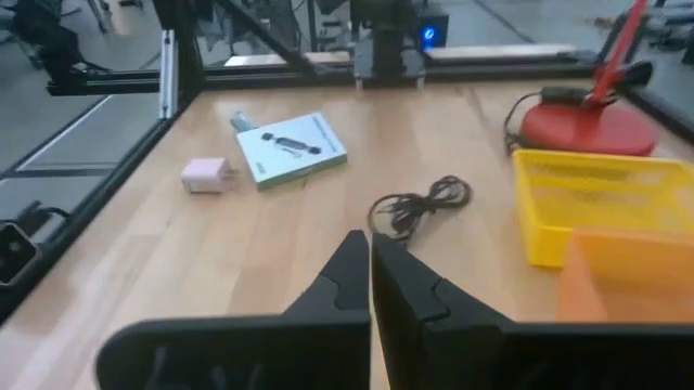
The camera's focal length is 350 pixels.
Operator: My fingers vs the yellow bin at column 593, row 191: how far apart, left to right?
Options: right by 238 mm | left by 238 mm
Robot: right by 238 mm
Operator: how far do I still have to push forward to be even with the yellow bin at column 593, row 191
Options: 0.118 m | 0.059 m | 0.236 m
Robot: 0.236 m
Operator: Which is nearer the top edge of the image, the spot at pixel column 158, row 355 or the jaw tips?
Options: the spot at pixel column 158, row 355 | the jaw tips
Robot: the jaw tips
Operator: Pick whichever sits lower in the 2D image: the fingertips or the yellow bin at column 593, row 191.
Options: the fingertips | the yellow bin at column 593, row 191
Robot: the fingertips
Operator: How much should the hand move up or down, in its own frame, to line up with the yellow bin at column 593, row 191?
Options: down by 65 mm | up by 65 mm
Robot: down by 65 mm
